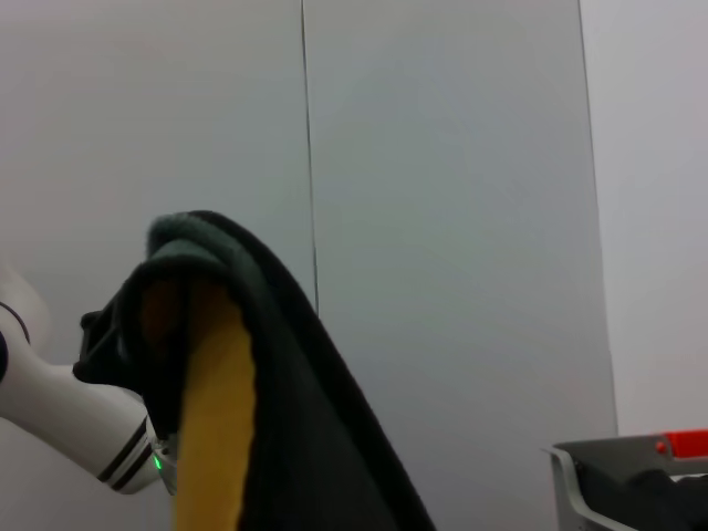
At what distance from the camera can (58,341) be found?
72.2cm

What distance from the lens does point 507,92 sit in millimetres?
928

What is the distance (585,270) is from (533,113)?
22.9 cm

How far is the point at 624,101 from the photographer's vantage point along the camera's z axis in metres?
0.899

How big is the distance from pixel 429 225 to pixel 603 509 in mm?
467

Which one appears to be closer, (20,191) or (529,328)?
(20,191)

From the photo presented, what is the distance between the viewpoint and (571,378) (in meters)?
0.890

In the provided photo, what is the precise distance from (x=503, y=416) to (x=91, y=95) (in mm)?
628

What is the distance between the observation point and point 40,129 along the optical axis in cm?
74.9

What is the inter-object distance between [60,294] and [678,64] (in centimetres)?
76.2

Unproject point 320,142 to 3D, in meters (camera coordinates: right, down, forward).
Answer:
(-0.051, -0.157, 0.840)

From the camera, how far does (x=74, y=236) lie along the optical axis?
74.2cm

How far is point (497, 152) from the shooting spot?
0.911 meters

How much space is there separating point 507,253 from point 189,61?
468mm

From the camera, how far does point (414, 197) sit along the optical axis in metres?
0.867

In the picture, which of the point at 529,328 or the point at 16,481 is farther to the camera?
the point at 529,328

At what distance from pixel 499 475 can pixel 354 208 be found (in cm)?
38.0

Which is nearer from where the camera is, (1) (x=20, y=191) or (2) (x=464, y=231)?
(1) (x=20, y=191)

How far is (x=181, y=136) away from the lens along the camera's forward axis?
792mm

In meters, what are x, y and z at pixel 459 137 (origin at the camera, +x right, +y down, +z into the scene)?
(0.132, -0.174, 0.898)

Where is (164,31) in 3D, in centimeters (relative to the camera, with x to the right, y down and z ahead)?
(-23.4, -28.1, 80.4)
